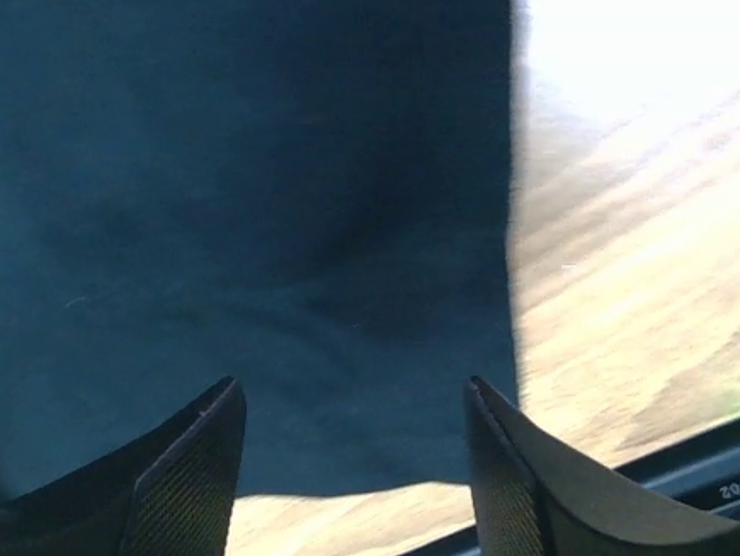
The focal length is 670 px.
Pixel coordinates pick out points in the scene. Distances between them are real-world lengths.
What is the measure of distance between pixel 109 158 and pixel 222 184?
0.03m

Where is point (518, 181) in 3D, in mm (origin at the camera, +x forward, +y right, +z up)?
(154, 34, 22)

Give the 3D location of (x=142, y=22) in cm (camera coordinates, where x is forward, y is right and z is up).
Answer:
(13.9, -4.7, 5.2)

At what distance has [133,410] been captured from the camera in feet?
0.66

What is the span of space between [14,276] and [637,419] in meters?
0.18

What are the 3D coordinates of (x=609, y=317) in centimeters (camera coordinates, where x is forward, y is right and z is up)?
(17.3, 6.3, -1.0)

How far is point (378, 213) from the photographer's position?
16.1 centimetres

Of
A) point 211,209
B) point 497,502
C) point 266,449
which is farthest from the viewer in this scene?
point 266,449

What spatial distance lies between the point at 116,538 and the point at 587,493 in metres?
0.06

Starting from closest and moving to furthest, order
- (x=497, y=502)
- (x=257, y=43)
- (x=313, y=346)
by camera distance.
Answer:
(x=497, y=502)
(x=257, y=43)
(x=313, y=346)

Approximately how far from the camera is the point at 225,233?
0.543 feet

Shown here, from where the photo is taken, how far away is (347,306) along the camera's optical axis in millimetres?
176

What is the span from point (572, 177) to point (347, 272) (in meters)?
0.06

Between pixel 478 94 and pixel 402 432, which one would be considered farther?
pixel 402 432

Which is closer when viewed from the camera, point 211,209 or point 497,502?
point 497,502

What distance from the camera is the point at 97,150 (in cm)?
15.4

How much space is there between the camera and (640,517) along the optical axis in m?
0.07

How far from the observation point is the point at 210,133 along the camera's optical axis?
0.15 meters

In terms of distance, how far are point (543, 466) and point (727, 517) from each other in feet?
0.50

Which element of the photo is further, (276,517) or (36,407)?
(276,517)

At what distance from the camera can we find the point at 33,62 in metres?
0.14

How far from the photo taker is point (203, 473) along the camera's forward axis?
0.378 ft

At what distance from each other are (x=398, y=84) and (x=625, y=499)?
3.80 inches
